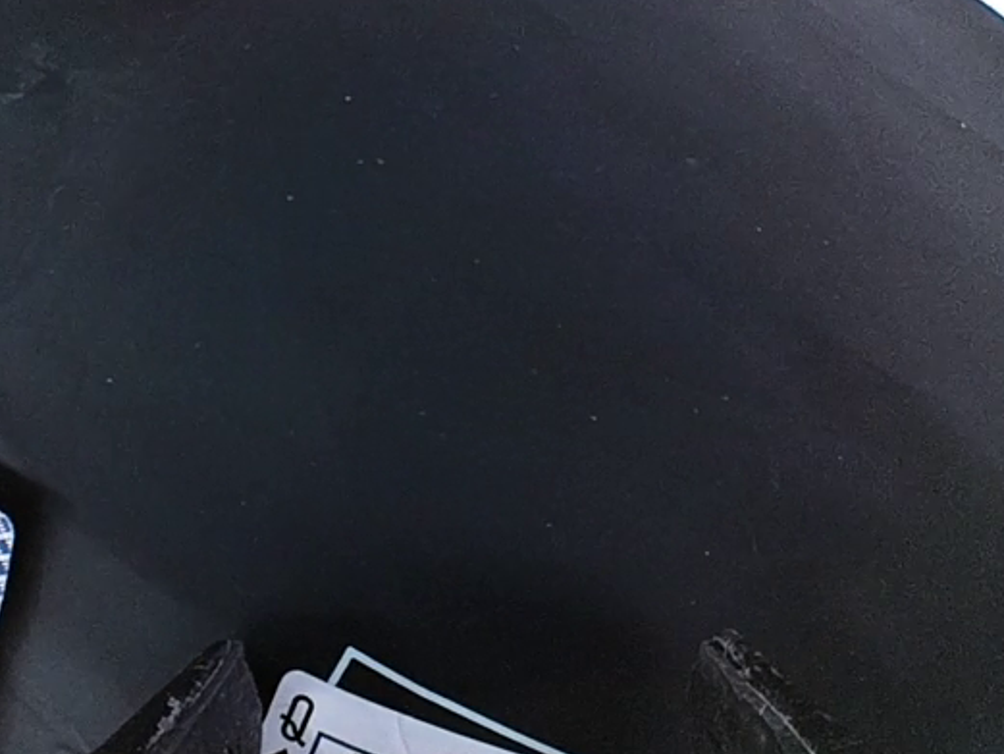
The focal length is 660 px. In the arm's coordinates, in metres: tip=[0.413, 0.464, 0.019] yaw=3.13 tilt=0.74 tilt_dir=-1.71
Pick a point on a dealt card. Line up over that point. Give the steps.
Dealt card: pixel (336, 749)
Where the gripper would land: (471, 671)
Error right in the image ≈ -0.023 m
Error up in the image ≈ -0.013 m
Image right, in the arm's axes = (cos(yaw), sin(yaw)) = (cos(3.13), sin(3.13)) = (-1.000, 0.012)
Image up, in the arm's axes = (-sin(yaw), cos(yaw)) = (-0.012, -1.000)
Move = error right * image right + error up * image up = -0.023 * (-1.000, 0.012) + (-0.013) * (-0.012, -1.000) = (0.023, 0.013) m
Target = tip + move = (0.413, 0.464) + (0.023, 0.013) = (0.436, 0.477) m
Distance to move = sqrt(0.023^2 + 0.013^2) = 0.026 m
Lined up already (within 0.02 m)? 0.026 >= 0.02, so no
